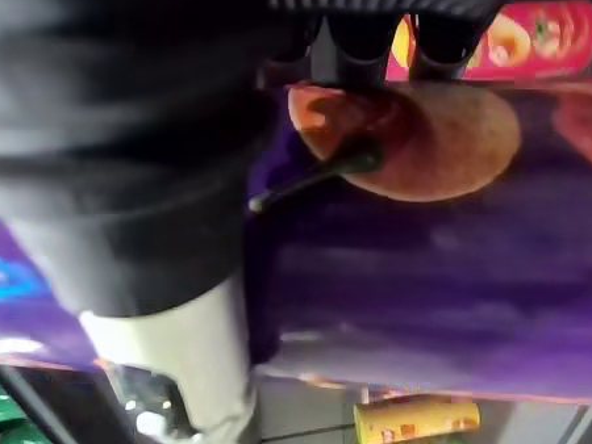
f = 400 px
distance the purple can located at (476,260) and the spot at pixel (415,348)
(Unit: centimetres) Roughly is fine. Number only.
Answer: 2
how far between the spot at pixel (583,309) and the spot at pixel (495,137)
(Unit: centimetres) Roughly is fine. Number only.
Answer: 4
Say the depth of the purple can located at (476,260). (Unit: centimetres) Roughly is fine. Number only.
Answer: 8
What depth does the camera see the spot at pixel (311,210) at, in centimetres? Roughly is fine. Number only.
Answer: 8
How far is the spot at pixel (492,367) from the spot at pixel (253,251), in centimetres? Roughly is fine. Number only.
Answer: 5
